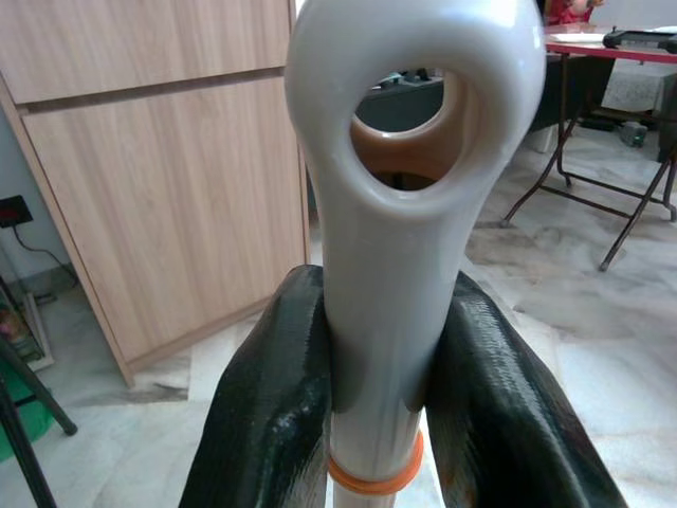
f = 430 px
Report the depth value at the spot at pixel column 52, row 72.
72.5 cm.
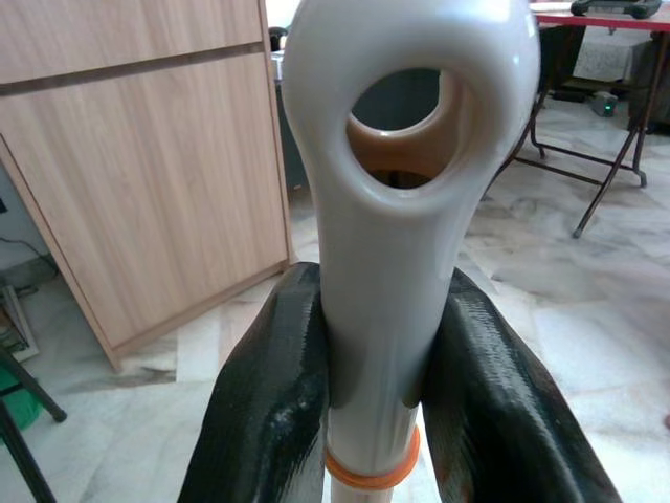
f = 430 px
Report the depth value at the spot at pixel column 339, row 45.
6.5 cm.
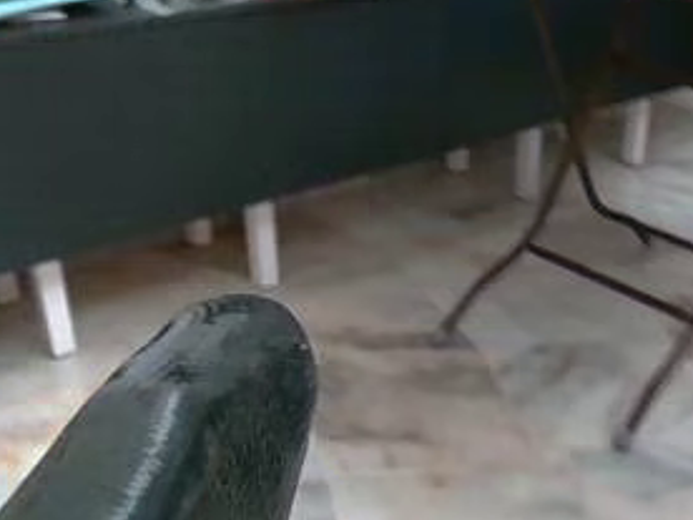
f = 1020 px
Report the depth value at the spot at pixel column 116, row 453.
7.0 cm.
